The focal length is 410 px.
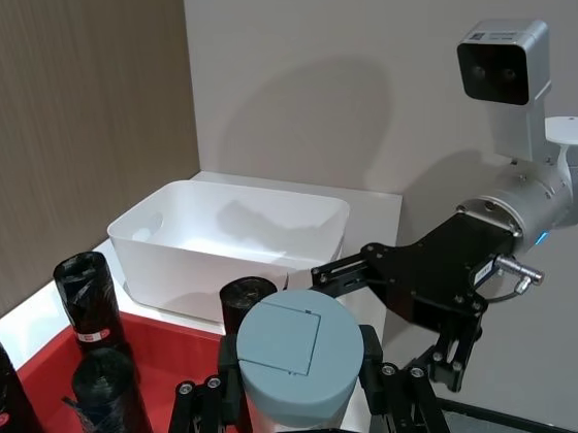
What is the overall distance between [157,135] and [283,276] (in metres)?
0.512

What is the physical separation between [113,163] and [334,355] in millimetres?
660

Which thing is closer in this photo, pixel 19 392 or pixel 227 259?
pixel 19 392

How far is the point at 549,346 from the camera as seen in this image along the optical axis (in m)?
0.966

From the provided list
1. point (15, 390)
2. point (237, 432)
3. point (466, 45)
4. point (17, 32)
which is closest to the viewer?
point (466, 45)

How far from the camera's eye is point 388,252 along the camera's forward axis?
0.276m

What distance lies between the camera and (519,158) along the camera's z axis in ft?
0.935

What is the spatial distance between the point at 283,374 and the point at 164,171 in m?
0.778

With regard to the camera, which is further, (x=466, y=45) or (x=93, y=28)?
(x=93, y=28)

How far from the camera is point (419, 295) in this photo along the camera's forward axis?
24.1 centimetres

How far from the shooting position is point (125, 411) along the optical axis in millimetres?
259

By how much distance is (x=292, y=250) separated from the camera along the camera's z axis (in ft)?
2.223

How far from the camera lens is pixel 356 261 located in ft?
0.910

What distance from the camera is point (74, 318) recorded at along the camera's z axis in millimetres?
365

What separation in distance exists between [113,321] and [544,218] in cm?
38.6

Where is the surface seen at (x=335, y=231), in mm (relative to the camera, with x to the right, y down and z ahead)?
(73, 24, 642)

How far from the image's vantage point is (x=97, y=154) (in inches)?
26.52

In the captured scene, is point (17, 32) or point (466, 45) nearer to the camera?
point (466, 45)

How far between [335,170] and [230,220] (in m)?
0.323

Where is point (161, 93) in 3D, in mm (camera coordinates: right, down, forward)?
(-260, -251, 819)

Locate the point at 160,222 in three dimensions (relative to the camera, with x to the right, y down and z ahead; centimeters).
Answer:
(-20.4, 0.9, 64.0)

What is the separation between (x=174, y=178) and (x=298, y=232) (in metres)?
0.387

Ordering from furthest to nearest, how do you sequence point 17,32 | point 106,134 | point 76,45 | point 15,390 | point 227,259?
1. point 106,134
2. point 76,45
3. point 17,32
4. point 227,259
5. point 15,390
